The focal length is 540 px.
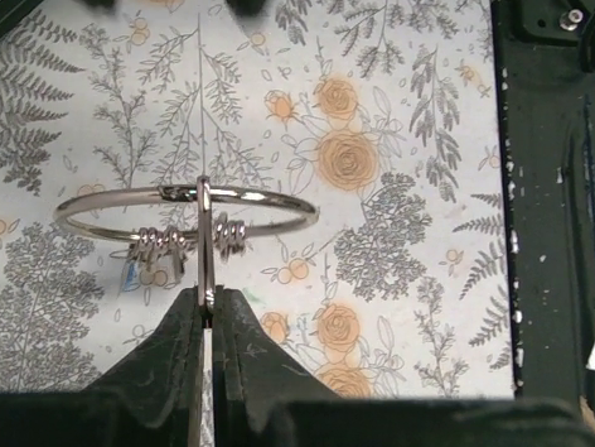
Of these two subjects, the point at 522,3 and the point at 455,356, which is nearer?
the point at 455,356

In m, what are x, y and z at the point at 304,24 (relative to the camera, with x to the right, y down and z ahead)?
(0.003, -0.132, 0.366)

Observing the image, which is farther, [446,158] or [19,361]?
[446,158]

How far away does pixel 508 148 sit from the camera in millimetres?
388

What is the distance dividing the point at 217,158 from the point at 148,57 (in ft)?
0.256

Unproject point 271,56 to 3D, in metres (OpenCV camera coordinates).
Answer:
(-0.018, -0.109, 0.356)

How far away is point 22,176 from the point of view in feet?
0.980

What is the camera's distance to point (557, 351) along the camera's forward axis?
37.0 cm

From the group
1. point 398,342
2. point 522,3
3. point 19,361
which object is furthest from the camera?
point 522,3

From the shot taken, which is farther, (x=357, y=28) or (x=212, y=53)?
(x=357, y=28)

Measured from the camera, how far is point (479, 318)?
36.0 centimetres

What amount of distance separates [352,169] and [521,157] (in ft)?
0.396

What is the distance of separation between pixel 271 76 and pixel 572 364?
268 millimetres

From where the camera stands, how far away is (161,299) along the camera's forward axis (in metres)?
0.308

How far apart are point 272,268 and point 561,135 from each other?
0.225 meters

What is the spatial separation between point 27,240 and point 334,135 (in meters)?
0.200

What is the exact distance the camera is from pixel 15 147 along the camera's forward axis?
30.1 centimetres

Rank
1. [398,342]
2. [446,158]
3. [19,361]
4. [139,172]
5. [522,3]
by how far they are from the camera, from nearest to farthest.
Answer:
1. [19,361]
2. [139,172]
3. [398,342]
4. [446,158]
5. [522,3]

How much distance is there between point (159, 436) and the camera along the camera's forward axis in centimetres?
4.1

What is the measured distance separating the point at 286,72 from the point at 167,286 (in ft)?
0.519

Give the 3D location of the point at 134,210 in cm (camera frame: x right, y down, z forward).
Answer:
(-9.7, -0.8, 31.4)

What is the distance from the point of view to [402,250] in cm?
35.5

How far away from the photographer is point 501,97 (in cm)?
39.8
